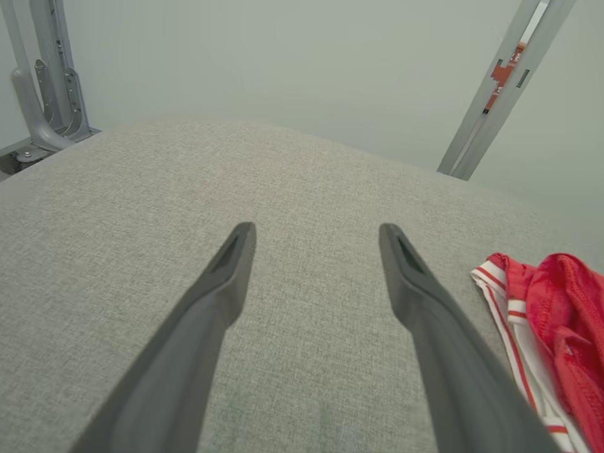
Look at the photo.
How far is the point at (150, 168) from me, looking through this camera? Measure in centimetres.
29.3 centimetres
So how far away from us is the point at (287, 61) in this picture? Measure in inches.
25.9 inches
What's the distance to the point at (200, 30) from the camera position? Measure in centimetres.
65.8 centimetres
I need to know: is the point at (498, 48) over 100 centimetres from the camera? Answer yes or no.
No
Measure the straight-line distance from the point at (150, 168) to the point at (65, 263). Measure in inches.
4.9 inches
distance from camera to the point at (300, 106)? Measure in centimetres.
70.9 centimetres
